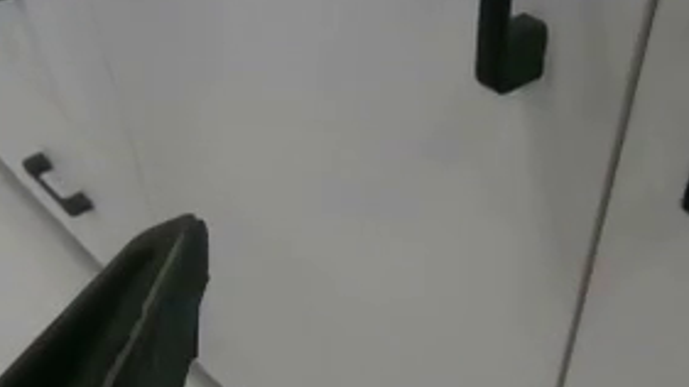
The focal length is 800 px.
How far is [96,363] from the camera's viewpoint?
0.098 metres

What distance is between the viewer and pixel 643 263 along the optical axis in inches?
10.48

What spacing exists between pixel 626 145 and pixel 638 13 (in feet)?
0.143

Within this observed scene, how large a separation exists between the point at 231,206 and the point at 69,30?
19.2cm

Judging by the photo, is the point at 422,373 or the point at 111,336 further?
the point at 422,373

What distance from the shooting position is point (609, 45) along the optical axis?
24.2 cm

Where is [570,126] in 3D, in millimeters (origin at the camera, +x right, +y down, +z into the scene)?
(76, -23, 267)

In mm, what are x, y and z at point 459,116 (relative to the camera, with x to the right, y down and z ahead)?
(44, -29, 308)

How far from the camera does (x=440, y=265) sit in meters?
0.360

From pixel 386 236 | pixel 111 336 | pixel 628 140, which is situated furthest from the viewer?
pixel 386 236

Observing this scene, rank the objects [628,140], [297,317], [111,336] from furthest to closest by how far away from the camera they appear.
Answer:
[297,317], [628,140], [111,336]

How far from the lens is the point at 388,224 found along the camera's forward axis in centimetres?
37.9

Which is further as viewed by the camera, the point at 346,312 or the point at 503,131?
the point at 346,312

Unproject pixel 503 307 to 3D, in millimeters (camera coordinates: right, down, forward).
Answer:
(68, 48, 336)

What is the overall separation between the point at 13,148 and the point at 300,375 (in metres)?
0.508

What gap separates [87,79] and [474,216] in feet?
1.274

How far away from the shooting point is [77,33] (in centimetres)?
59.0

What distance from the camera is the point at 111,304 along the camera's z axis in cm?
10.7

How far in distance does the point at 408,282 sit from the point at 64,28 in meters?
0.350

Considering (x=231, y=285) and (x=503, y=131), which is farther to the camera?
(x=231, y=285)

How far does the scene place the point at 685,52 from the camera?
222 mm

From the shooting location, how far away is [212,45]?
0.441 meters

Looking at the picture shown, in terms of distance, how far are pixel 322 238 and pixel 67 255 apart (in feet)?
2.353
